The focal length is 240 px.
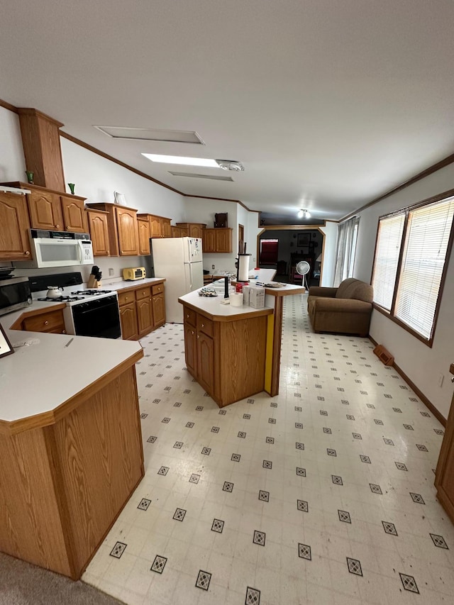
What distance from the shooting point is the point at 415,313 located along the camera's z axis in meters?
2.80

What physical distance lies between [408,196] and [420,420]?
2.63 metres

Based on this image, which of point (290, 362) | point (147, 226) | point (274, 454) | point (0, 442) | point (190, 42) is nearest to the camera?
point (0, 442)

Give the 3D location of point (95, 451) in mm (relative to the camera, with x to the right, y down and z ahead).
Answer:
(-656, 743, 1207)

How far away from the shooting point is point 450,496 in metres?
1.39

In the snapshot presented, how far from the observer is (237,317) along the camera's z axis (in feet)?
7.05

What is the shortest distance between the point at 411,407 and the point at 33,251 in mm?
4082

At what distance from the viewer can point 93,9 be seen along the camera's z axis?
1197 mm

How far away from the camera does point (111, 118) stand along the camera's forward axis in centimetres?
236

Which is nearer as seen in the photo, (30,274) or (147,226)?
(30,274)

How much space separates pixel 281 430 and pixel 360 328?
115 inches

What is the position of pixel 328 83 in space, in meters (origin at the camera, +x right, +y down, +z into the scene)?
(0.62, -1.33, 1.47)

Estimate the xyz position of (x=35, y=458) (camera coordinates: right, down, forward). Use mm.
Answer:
(-788, 641, 994)

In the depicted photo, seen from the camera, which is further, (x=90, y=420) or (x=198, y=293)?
(x=198, y=293)

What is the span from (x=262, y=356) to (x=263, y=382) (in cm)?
33

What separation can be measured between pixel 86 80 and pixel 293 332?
421 cm

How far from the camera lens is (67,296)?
296 centimetres

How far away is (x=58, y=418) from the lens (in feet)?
2.89

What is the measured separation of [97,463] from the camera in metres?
1.23

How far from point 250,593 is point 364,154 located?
11.0 ft

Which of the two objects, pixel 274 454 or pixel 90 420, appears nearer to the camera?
pixel 90 420

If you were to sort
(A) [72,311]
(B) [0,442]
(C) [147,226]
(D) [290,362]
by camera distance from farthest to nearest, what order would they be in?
(C) [147,226], (D) [290,362], (A) [72,311], (B) [0,442]

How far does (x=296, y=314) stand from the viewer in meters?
5.82
